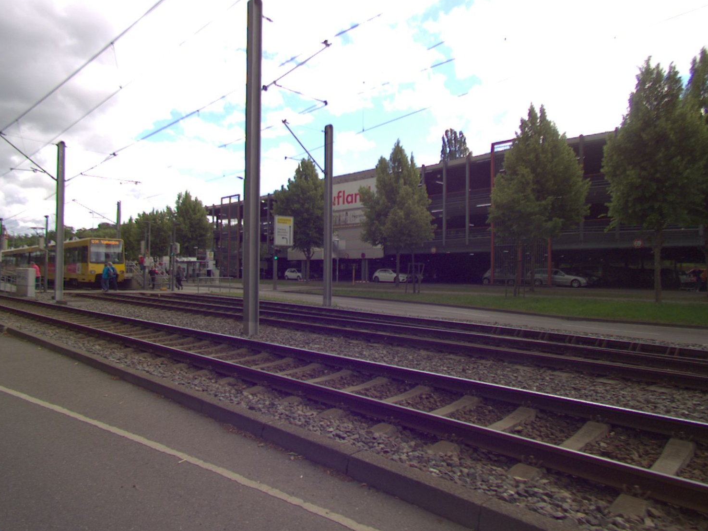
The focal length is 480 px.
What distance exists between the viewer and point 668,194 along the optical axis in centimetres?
2015

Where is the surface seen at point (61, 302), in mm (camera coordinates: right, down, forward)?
(-12147, 1504, 19424)

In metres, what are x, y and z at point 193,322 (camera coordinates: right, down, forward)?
(-4.22, 1.45, 12.39)

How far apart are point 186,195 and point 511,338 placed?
5648cm

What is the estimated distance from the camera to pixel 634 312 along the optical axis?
60.6 feet

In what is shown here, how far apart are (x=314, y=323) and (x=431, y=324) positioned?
3181 millimetres

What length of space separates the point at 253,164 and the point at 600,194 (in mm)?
33245

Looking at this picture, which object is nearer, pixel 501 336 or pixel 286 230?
pixel 501 336

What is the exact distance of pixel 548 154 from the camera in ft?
91.8

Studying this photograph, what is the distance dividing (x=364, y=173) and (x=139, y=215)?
36072 mm

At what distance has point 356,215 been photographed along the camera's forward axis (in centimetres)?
5096

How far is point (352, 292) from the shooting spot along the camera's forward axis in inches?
1307

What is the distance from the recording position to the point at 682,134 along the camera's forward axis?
20.1 m

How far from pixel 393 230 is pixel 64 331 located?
21.4 meters

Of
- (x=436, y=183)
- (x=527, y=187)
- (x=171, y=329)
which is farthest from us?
(x=436, y=183)

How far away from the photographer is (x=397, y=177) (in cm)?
3686

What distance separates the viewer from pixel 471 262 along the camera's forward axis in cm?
6688

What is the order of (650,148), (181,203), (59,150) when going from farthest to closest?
(181,203) > (59,150) > (650,148)

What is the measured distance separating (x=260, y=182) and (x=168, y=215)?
2095 inches

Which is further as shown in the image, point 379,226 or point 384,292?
point 379,226

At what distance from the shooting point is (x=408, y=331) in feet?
36.5

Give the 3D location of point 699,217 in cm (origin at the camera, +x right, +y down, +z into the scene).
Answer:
(1460, -201, 2086)

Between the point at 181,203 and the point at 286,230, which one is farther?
the point at 181,203
